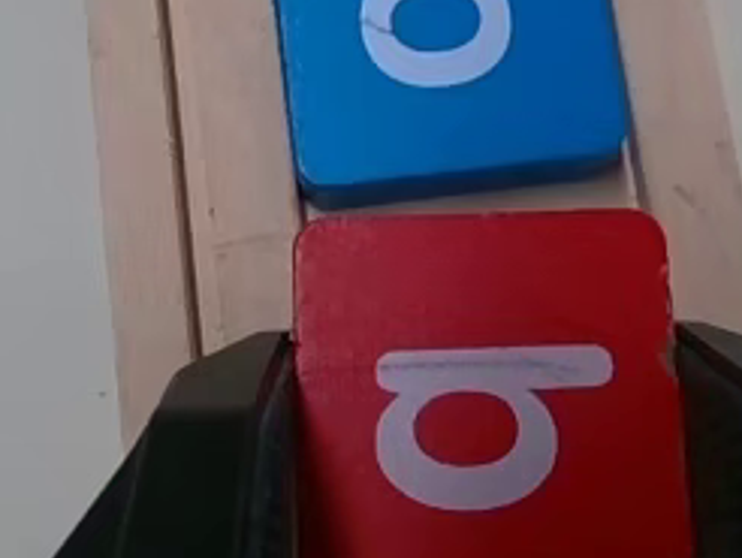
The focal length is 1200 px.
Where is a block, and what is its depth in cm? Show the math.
Location: (487, 390)
Endpoints: (301, 411), (681, 399)
Apparent size = √((681 - 301)² + (411 - 399)²) = 380 px
True size ≈ 3.0 cm
Distance from the camera = focal length · true size / apparent size = 1200 · 3.0 / 380 = 9.5 cm
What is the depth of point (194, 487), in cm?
7.5
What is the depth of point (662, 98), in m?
0.12
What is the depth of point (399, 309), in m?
0.10
